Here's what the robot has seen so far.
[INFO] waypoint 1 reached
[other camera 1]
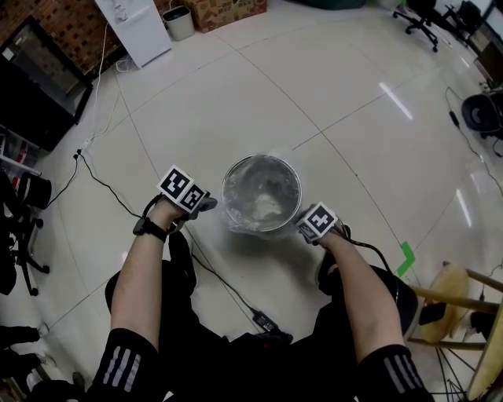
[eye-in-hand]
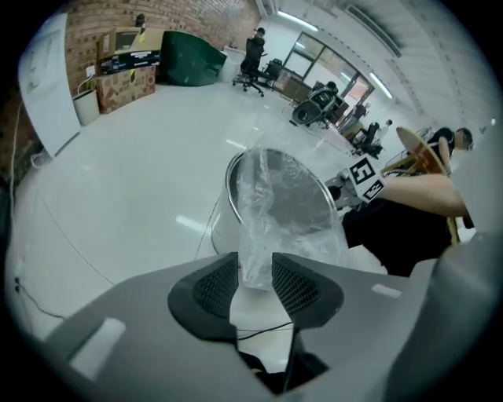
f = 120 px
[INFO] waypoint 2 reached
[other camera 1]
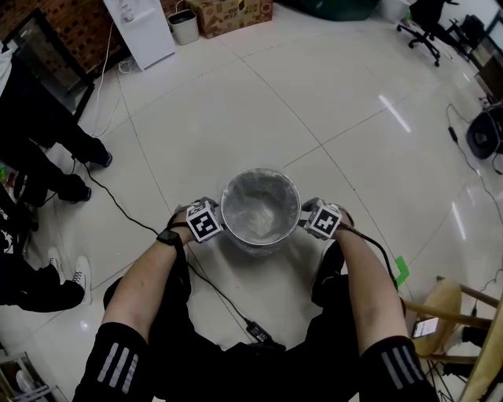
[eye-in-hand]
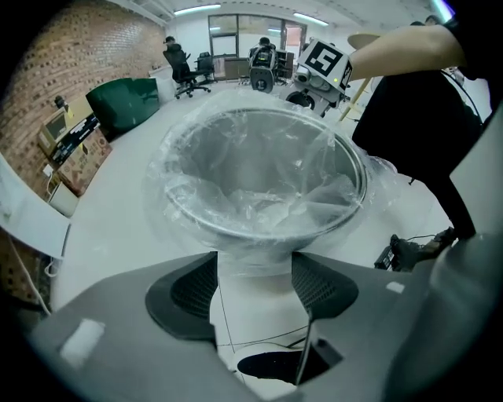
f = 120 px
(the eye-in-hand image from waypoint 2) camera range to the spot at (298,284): 76 millimeters.
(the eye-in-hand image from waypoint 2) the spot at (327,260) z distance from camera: 64 millimeters.
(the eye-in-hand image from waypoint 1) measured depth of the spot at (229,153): 666 millimeters.
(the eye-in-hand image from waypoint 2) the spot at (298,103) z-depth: 211 millimeters.
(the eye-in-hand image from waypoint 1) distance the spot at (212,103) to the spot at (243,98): 777 millimeters.
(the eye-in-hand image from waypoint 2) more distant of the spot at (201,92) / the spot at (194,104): The spot at (201,92).
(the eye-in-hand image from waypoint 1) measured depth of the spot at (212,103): 1001 millimeters.
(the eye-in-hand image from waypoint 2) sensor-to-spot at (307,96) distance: 182 millimeters.
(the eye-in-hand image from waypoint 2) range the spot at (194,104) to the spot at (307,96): 1768 millimeters.
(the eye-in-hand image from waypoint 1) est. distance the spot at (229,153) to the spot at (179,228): 486 millimeters.
